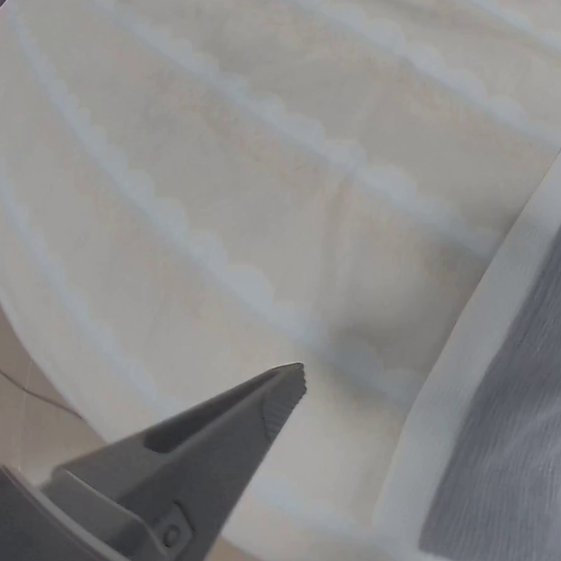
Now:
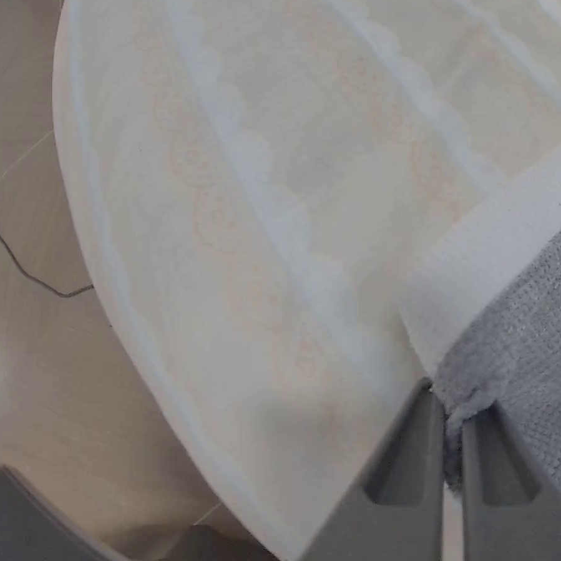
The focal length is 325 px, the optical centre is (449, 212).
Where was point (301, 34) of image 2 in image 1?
[187, 312]
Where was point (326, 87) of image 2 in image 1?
[240, 368]
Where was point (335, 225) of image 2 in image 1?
[314, 482]
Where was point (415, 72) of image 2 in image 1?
[303, 307]
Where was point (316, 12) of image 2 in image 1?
[184, 272]
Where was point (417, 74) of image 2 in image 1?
[305, 310]
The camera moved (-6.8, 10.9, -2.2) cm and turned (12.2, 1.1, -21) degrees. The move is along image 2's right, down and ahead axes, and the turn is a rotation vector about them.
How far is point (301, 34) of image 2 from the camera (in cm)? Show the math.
In image 1: (187, 312)
Lens distortion: too large to triangulate
Depth ~ 13.6 cm
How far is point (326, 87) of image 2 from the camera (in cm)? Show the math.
In image 1: (240, 368)
Lens distortion: too large to triangulate
Depth ~ 12.9 cm
